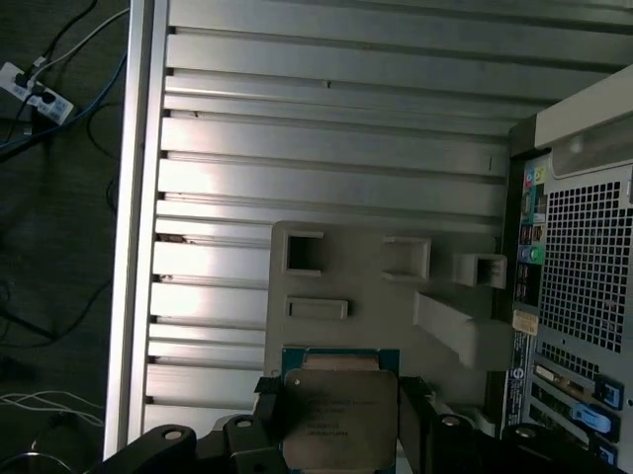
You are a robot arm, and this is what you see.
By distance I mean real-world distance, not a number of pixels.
Judging from the image, how far is the spot at column 365, row 362 from the spot at column 502, row 397?
I'd say 0.292m.
which is deeper the spot at column 181, row 351 or the spot at column 365, row 362
I think the spot at column 181, row 351.
Which is closer to the camera if you compare the spot at column 549, row 153 and the spot at column 469, row 404?
The spot at column 549, row 153 is closest.
